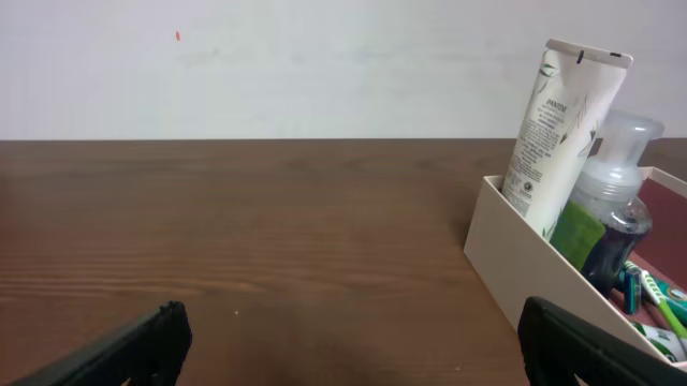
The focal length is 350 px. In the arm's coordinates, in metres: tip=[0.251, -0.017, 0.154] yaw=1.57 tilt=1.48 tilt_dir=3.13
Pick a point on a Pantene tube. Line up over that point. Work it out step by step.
Pantene tube: at (583, 71)
Where the gripper would land: below the image
Error right in the image ≈ 0.161 m
Error up in the image ≈ 0.181 m
Image right, in the arm's axes = (cos(yaw), sin(yaw)) = (cos(1.57), sin(1.57)) = (0.001, 1.000)
Image up, in the arm's axes = (-sin(yaw), cos(yaw)) = (-1.000, 0.001)
Move = error right × image right + error up × image up = 0.161 × (0.001, 1.000) + 0.181 × (-1.000, 0.001) = (-0.181, 0.161) m
Target = tip + move = (0.251, -0.017) + (-0.181, 0.161) = (0.070, 0.144) m
Length of the move = √((-0.181)² + 0.161²) = 0.242 m
Lined up before moving (within 0.02 m)? 0.242 ≥ 0.02, so no
